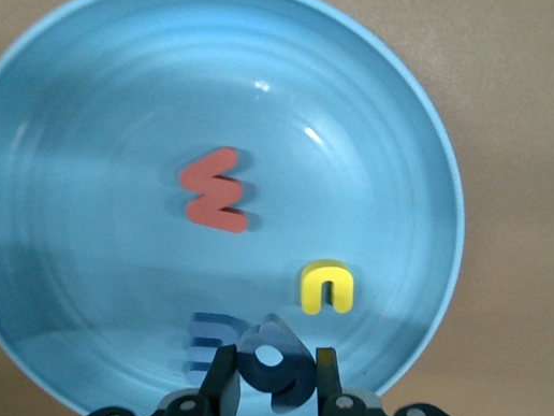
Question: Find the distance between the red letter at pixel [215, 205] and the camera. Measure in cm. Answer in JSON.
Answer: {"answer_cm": 17.3}

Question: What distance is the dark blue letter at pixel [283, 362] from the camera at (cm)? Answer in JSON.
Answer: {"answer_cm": 14.7}

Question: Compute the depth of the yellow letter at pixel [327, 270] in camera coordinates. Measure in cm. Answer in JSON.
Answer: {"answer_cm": 18.3}

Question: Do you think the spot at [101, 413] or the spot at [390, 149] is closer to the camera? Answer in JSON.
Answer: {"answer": "spot at [101, 413]"}

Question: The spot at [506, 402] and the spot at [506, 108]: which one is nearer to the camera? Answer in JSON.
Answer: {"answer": "spot at [506, 108]"}

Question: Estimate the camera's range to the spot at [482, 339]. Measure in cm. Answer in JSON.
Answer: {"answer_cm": 20.3}

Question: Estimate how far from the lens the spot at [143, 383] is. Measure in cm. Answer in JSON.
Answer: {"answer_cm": 19.9}

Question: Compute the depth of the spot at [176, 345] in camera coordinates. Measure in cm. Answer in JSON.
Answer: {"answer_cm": 19.9}

